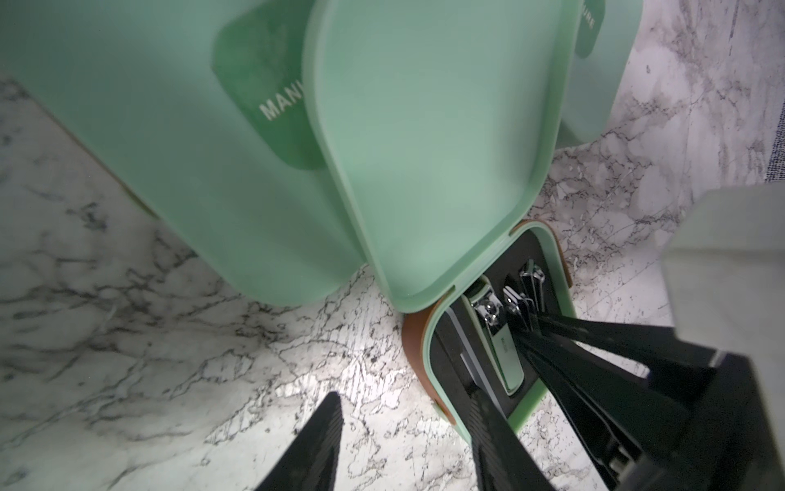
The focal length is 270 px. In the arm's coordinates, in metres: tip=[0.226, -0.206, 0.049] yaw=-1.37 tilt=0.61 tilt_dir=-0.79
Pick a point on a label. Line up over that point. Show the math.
Label: at (257, 50)
Where the gripper would land: (357, 354)
Offset right in the image ≈ -0.035 m
Offset up in the image ≈ 0.102 m
Image right, in the arm's axes = (cos(yaw), sin(yaw)) = (cos(-1.37), sin(-1.37)) = (0.199, -0.980)
Image up, in the arm's axes = (-sin(yaw), cos(yaw)) = (0.980, 0.199)
Move = offset right × image right + offset up × image up = -0.035 × (0.199, -0.980) + 0.102 × (0.980, 0.199) = (0.093, 0.055) m
Goal = tip + move = (0.226, -0.206) + (0.093, 0.055) = (0.319, -0.151) m
Length of the move = √(0.093² + 0.055²) = 0.108 m
Lined up to begin with (within 0.02 m)? 0.108 ≥ 0.02, so no
